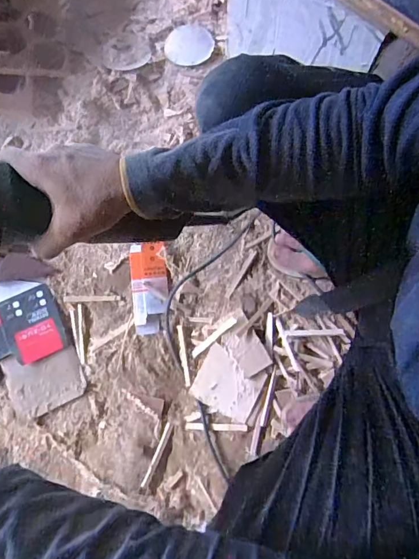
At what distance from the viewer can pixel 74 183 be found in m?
0.341

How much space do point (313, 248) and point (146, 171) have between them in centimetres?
23.6

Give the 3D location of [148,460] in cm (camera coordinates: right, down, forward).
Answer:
(-9.2, 26.0, 67.5)

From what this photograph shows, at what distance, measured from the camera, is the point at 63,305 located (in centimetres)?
70.6

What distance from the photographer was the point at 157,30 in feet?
2.592

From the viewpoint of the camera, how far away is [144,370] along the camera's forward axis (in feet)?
2.303

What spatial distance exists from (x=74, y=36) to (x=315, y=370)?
0.744 m

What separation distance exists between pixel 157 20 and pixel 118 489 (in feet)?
2.706

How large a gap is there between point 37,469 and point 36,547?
1.384 feet

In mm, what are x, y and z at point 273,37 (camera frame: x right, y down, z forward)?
(103, -396, 659)

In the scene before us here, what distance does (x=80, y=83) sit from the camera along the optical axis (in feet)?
2.481

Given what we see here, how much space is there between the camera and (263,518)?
0.385 m

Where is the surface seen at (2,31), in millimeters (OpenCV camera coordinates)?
(-372, -443, 703)

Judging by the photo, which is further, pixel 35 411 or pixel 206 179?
pixel 35 411

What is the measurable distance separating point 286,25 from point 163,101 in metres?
0.257

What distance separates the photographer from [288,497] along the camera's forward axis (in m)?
0.397

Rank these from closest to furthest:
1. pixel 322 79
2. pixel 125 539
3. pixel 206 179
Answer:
pixel 125 539 → pixel 206 179 → pixel 322 79

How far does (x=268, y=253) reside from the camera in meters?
0.729

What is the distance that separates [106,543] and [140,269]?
0.438m

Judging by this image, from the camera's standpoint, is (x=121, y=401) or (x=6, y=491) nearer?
(x=6, y=491)

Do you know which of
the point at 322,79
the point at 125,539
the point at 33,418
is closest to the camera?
the point at 125,539

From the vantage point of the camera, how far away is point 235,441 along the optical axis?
684 mm
